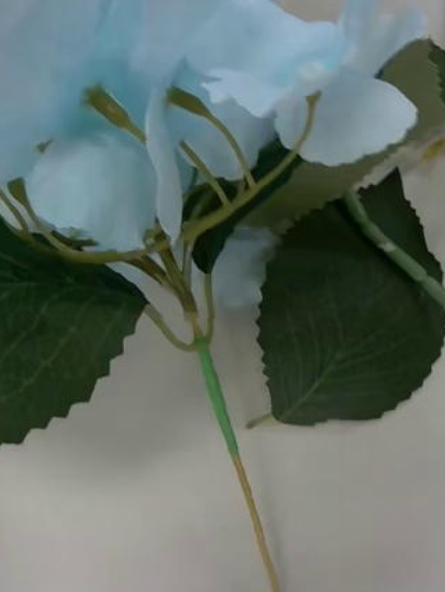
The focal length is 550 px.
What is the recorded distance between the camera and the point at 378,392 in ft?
0.713

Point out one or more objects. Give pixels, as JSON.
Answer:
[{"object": "blue flower", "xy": [102, 84]}]

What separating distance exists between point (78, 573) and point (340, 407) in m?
0.127

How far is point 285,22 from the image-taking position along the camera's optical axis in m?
0.119

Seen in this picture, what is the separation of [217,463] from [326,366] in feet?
0.203

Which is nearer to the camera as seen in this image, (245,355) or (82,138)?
(82,138)

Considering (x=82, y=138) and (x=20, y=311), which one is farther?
(x=20, y=311)

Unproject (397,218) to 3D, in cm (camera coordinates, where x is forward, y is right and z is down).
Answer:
(22.0, 7.0, -3.1)

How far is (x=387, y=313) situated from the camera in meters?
0.210

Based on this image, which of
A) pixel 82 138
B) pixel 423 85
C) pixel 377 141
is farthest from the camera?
pixel 423 85

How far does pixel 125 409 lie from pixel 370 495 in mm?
113

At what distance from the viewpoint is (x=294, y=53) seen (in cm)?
11.5

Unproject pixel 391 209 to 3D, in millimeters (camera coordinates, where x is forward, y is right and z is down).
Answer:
(220, 68, -35)

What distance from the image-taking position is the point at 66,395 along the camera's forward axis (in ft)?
0.424

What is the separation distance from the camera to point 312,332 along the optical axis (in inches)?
7.96

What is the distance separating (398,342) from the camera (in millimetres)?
213

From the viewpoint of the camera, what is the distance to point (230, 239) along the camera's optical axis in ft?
0.713

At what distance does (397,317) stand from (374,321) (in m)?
0.011
